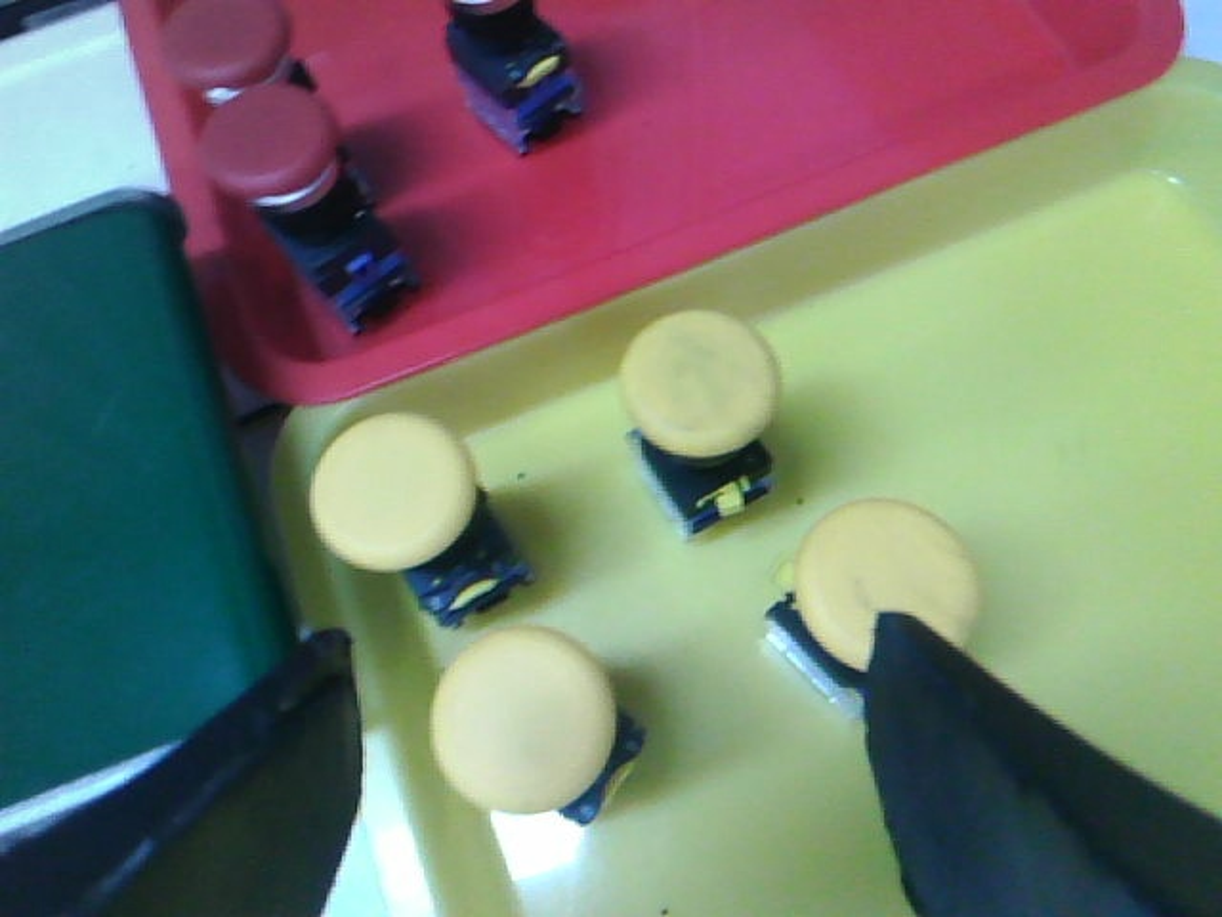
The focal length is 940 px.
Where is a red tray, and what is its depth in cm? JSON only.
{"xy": [739, 119], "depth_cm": 34.0}
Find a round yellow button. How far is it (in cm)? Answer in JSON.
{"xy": [392, 488], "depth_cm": 21.5}
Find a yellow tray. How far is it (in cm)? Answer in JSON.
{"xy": [995, 335], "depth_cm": 30.2}
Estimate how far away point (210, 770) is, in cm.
8.1
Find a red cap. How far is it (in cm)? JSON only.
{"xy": [270, 142], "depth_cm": 25.5}
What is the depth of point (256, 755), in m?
0.085
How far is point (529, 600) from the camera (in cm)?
28.0
